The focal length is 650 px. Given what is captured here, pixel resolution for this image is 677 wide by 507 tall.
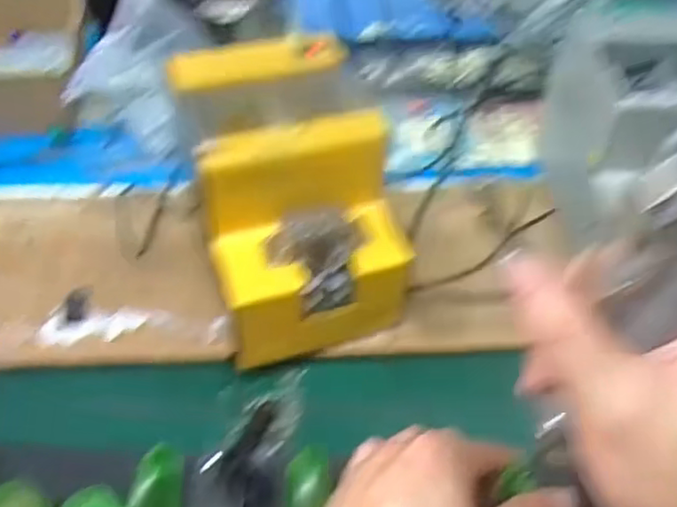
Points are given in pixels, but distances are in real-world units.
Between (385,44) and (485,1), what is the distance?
13.7 cm

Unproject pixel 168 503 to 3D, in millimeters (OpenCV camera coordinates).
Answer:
(-92, 135, 351)

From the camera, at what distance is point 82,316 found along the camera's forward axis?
1.590ft

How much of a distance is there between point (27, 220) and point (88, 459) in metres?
0.20

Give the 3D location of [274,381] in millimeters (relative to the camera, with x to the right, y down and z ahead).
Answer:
(-45, 91, 465)

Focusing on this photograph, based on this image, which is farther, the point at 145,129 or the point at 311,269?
the point at 145,129

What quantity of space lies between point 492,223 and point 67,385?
359mm

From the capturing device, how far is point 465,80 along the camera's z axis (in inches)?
26.92

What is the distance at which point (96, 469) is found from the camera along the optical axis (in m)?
0.44

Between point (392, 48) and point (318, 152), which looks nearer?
point (318, 152)

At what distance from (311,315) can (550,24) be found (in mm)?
463

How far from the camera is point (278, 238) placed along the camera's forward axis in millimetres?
418

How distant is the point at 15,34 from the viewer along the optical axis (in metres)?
0.74

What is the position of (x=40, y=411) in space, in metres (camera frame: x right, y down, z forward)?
(-0.207, 0.110, 0.452)

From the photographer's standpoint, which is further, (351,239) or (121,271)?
(121,271)

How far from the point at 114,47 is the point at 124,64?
0.054ft

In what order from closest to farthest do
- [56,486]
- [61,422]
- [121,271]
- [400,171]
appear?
[56,486] < [61,422] < [121,271] < [400,171]

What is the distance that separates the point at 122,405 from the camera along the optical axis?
481 mm

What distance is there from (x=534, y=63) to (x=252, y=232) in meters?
0.41

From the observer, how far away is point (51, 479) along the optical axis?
0.41 metres

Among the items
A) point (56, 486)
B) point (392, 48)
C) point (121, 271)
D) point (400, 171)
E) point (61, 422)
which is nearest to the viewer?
point (56, 486)

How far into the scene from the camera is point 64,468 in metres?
0.43

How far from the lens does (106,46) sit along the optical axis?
0.58 metres
